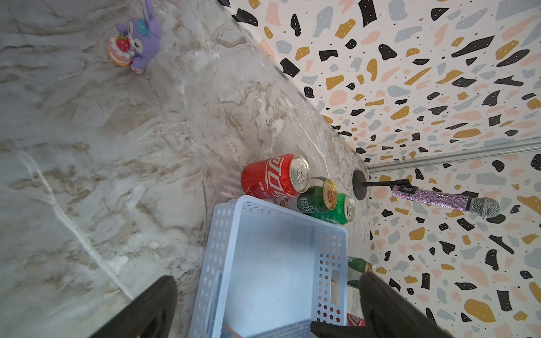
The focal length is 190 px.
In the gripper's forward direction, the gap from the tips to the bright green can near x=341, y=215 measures 25.1cm.
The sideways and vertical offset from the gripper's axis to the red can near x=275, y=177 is 1.2cm right and 4.6cm down.
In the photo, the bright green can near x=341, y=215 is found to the right of the gripper.
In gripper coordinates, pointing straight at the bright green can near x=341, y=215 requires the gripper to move down.
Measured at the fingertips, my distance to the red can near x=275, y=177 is 20.2cm.
